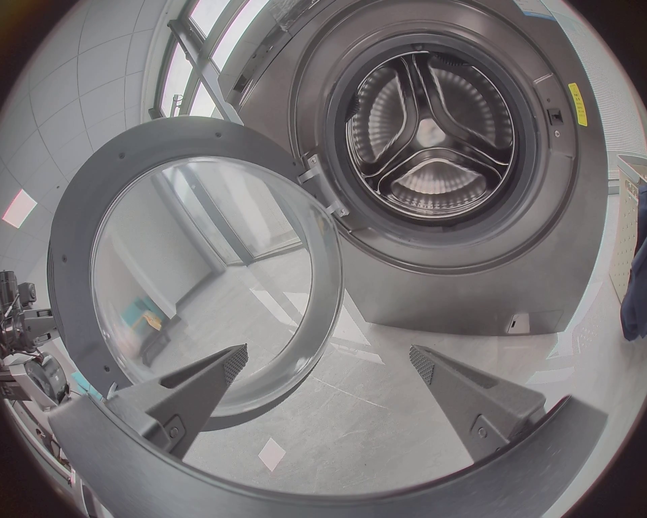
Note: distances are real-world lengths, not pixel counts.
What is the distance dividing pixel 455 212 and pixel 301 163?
1.025 feet

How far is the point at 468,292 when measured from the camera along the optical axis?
284mm

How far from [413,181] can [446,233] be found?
0.307m

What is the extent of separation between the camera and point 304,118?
0.826 ft

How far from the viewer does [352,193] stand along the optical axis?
30.6cm

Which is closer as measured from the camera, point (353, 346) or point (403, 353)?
point (403, 353)

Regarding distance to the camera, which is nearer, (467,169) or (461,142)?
(461,142)

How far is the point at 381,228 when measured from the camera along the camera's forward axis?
32.1 centimetres

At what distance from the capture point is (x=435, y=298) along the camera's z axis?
1.120 ft

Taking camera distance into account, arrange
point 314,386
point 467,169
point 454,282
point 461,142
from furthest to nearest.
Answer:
1. point 314,386
2. point 467,169
3. point 461,142
4. point 454,282

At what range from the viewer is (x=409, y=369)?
0.388m

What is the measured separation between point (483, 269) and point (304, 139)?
39.6 centimetres

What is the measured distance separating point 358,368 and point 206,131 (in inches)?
24.86

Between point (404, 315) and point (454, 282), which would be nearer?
point (454, 282)

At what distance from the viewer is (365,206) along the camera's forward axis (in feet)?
1.026

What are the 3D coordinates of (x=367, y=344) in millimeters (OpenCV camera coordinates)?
(141, 277, 522)

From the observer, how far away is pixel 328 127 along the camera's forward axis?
0.242 meters

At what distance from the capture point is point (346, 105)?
23.0cm

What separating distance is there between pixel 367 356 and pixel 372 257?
326 millimetres

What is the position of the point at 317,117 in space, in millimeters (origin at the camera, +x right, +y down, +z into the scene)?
(-10, -234, 242)

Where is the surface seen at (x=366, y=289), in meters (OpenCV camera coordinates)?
(0.113, 0.081, 0.456)

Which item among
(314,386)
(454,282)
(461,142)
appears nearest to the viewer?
(454,282)

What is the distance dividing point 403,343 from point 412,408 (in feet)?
0.613
